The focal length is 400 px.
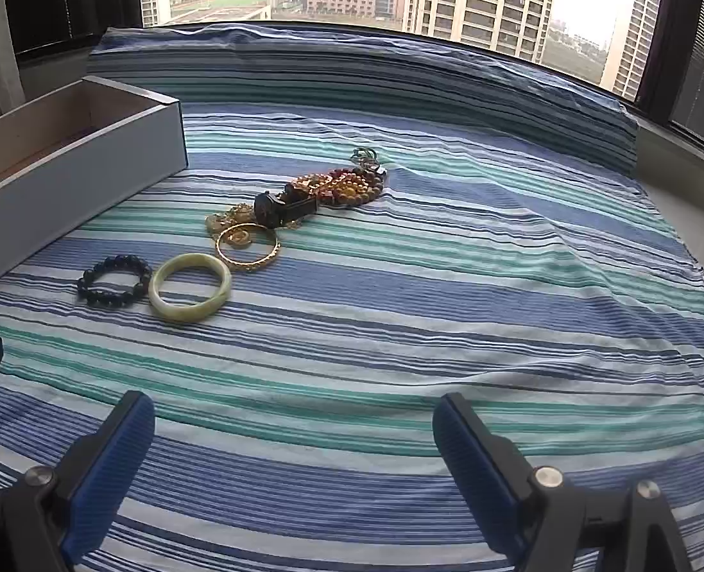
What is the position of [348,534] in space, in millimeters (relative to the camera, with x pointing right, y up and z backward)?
(4, -159, -217)

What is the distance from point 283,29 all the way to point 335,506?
797 millimetres

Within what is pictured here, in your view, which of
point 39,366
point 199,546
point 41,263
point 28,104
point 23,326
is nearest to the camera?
point 199,546

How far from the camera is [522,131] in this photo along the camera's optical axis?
0.689 meters

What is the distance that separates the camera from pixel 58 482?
0.195 ft

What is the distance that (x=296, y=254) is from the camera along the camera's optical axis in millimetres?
392

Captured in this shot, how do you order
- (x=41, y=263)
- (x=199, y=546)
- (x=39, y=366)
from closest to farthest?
(x=199, y=546)
(x=39, y=366)
(x=41, y=263)

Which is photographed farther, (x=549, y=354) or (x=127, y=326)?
(x=549, y=354)

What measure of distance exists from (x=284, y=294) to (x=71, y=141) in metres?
0.535

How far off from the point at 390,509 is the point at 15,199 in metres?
0.451

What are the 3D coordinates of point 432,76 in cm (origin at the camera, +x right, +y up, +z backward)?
(16.2, 38.3, -64.8)

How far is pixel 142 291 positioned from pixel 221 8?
29.48 inches

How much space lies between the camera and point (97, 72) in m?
0.620

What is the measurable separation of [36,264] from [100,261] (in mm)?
87

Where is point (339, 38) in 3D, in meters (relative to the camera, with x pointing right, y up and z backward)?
(-0.007, 0.467, -0.643)

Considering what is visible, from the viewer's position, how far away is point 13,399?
22.7 cm

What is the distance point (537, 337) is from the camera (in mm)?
353

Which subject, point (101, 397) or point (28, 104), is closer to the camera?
point (101, 397)

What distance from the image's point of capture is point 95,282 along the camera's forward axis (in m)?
0.330

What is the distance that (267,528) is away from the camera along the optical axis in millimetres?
213

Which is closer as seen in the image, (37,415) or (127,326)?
(37,415)

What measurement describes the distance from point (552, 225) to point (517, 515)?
0.497m

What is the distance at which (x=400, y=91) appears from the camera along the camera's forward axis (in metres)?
0.667
